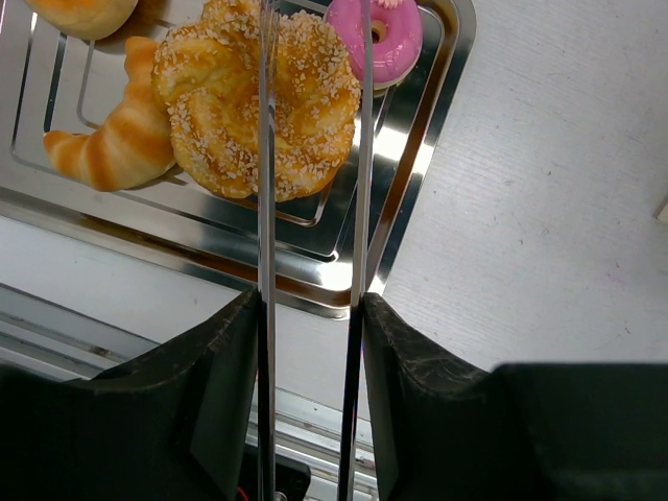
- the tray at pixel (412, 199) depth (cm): 30.9
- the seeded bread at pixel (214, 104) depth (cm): 23.7
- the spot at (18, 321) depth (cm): 35.6
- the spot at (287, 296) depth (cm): 33.0
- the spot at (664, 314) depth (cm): 33.1
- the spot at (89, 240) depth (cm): 32.0
